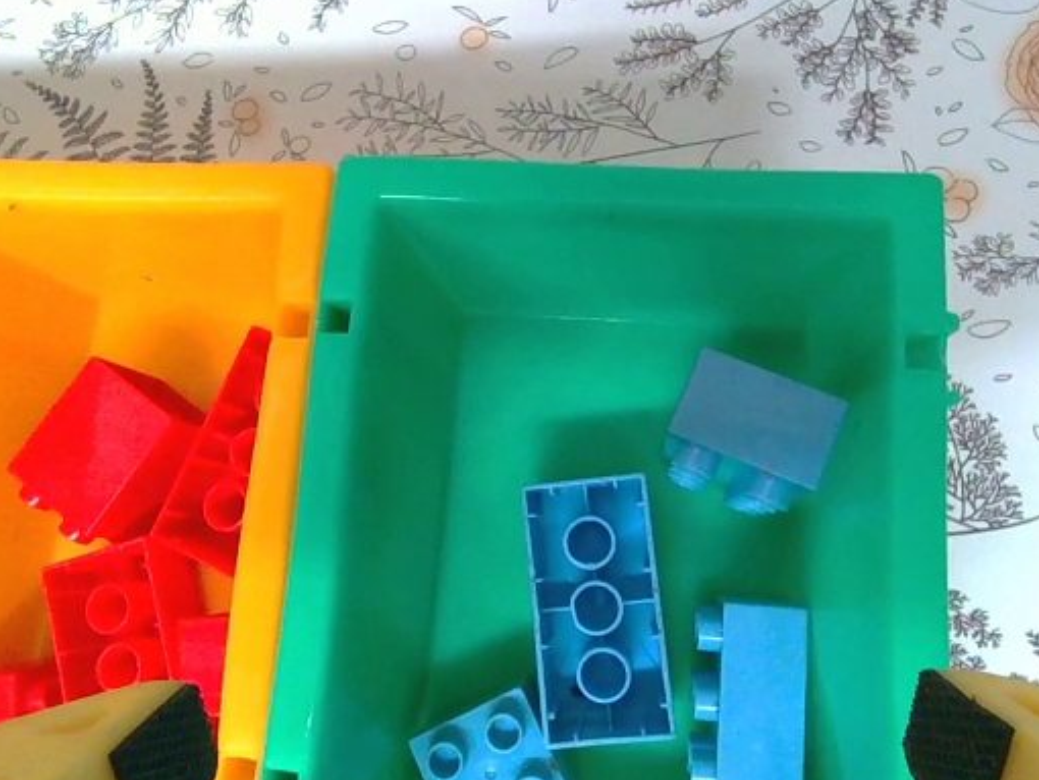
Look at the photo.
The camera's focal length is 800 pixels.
Camera's view: is leftward or rightward the way to push the red lego seen at <106, 451> so it ends up touching the blue lego seen at <599, 644>? Answer in JSON.

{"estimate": "rightward"}

Seen from the camera, which direction should I sweep my arm to get from the studded blue brick seen at <754, 430> over to the red lego seen at <106, 451>: right or left? Answer in JSON.

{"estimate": "left"}

If the studded blue brick seen at <754, 430> were pushed to the right in the image, would it end up nearer the photo's centre? Answer in JSON.

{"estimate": "no"}

